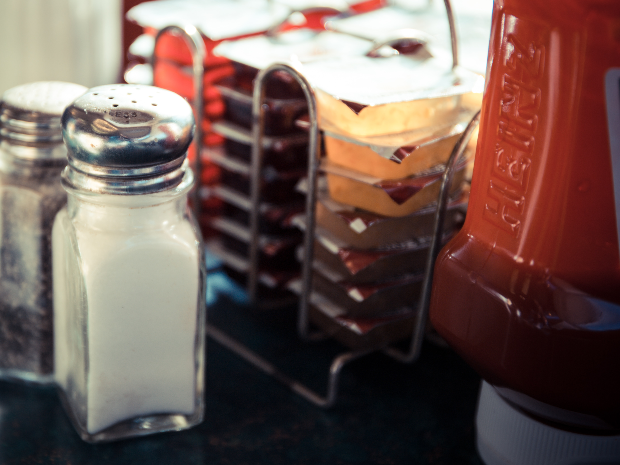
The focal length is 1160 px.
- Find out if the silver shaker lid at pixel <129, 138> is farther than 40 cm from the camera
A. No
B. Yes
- A.
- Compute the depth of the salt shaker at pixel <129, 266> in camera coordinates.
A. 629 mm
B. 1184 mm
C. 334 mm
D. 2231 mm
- C.
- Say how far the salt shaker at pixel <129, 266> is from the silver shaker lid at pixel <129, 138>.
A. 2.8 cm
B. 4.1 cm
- B.
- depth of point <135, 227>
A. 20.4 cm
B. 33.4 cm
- B.
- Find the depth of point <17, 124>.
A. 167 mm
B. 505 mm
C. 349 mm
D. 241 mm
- C.
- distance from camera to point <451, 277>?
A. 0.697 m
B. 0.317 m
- B.
